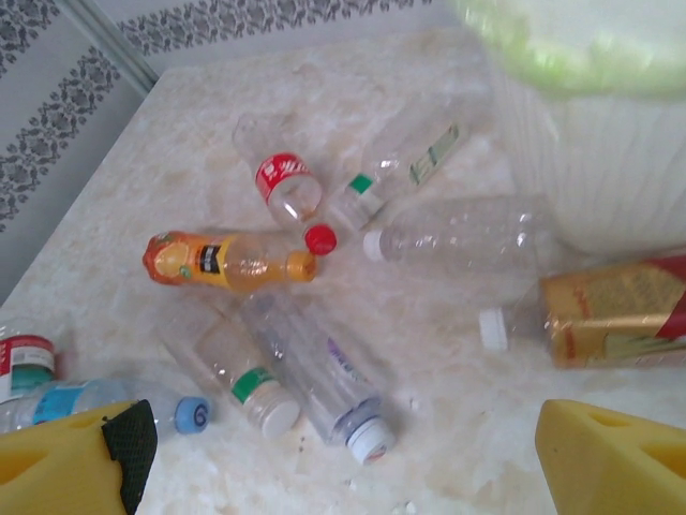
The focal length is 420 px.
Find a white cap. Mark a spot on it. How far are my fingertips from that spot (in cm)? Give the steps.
Where the fingertips would meet: pixel (346, 421), depth ≈ 9.3 cm
White cap: pixel (372, 439), depth ≈ 29.7 cm
Forward = object depth - fingertip depth = 29.7 - 9.3 = 20.4 cm
Right of the fingertips ≈ 2.0 cm
Down from the fingertips ≈ 9.0 cm
Total distance = sqrt(forward^2 + right^2 + down^2) = sqrt(20.4^2 + 2.0^2 + 9.0^2) = 22.4 cm
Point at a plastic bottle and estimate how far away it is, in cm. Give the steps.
Position in the image: (292, 192)
Opposite edges: (262, 196), (310, 170)
Apparent size = sqrt((310 - 262)^2 + (196 - 170)^2) = 55 px
Physical size ≈ 5.7 cm
Distance from the camera = focal length * physical size / apparent size = 420 * 5.7 / 55 = 43.5 cm
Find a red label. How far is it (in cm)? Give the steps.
Position in the image: (280, 166)
Opposite edges: (257, 186), (301, 158)
Apparent size = sqrt((301 - 257)^2 + (186 - 158)^2) = 52 px
Physical size ≈ 5.6 cm
Distance from the camera = focal length * physical size / apparent size = 420 * 5.6 / 52 = 45.2 cm
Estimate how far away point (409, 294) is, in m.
0.388
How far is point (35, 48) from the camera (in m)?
0.699
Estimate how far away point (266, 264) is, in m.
0.415
